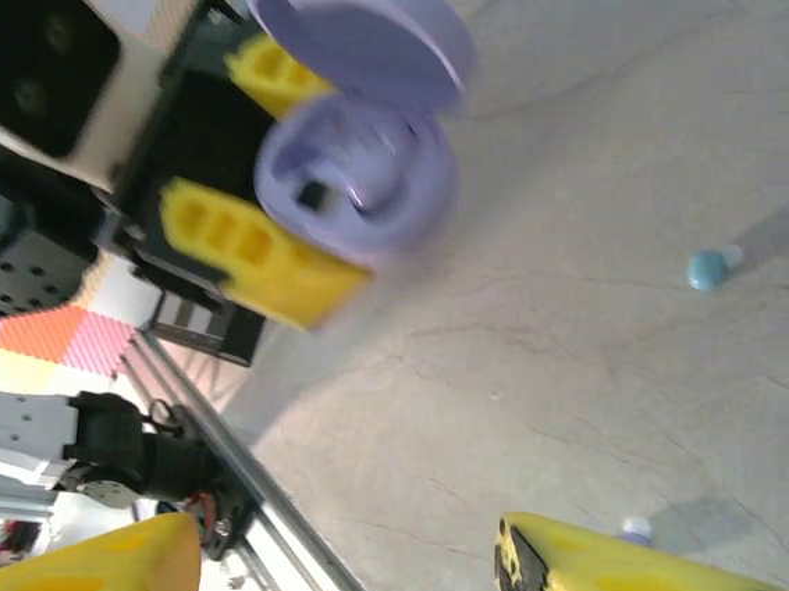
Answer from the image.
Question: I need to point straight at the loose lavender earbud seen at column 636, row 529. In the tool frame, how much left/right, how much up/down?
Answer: 14.7 centimetres right / 13.4 centimetres down.

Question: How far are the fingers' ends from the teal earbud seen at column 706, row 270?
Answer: 27.5 centimetres.

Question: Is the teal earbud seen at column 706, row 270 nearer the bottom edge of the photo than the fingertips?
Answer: No.

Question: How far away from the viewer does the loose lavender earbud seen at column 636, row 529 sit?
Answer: 27.1 centimetres.

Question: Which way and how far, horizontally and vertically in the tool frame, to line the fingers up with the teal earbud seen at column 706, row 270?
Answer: 18.8 centimetres right / 2.1 centimetres down.

